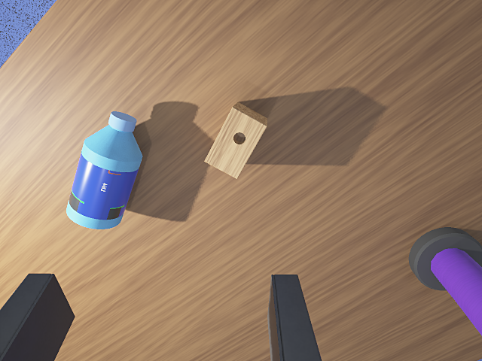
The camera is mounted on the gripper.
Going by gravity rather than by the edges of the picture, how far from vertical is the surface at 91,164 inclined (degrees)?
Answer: Approx. 77°.
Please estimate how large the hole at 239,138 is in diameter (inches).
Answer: Approx. 0.5 inches.
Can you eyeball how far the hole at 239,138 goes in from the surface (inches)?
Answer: Approx. 0.6 inches.
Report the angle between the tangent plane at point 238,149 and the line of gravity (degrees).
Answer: Approx. 90°.
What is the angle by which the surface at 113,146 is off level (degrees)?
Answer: Approx. 40°.
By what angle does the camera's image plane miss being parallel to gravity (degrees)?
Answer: Approx. 71°.
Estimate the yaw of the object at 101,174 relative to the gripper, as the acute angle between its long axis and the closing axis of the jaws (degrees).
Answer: Approx. 67°.
